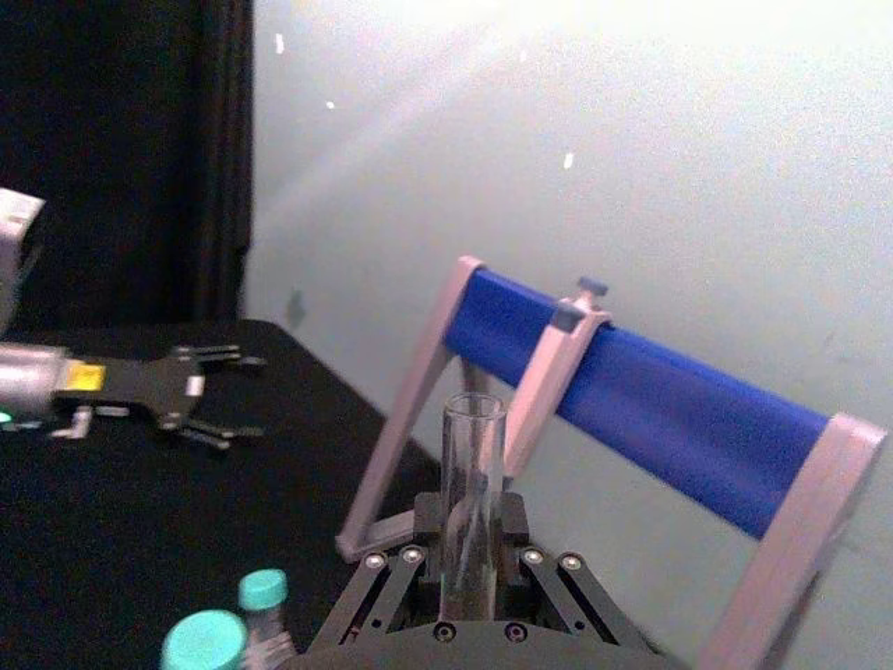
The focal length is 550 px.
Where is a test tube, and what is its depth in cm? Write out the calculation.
Location: (463, 478)
Edge pixels: (441, 505), (498, 508)
Apparent size = √((498 - 441)² + (508 - 505)²) = 57 px
Real size ≈ 1.5 cm
Distance from the camera = focal length × real size / apparent size = 550 × 1.5 / 57 = 14.5 cm
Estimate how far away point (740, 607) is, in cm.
26.8
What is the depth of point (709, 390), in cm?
29.8
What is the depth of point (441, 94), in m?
0.60
